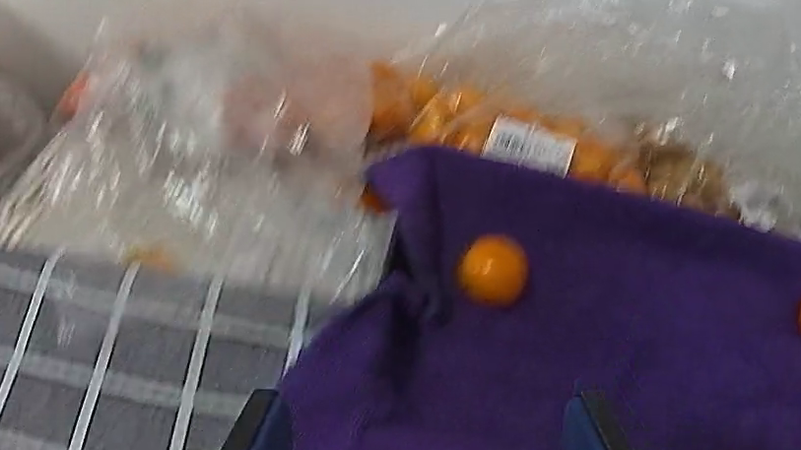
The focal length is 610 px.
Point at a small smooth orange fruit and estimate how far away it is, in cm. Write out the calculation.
Position in the image: (491, 273)
Opposite edges: (486, 304), (500, 236)
Apparent size = √((500 − 486)² + (304 − 236)²) = 69 px
Actual size ≈ 3.5 cm
Depth = focal length × actual size ÷ apparent size = 610 × 3.5 ÷ 69 = 30.9 cm
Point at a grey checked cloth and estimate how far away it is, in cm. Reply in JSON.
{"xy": [32, 398], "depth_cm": 21.2}
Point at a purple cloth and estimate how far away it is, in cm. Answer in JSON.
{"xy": [426, 398], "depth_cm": 25.2}
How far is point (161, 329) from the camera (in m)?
0.253
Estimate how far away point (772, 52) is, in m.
0.419
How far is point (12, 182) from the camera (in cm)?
40.5
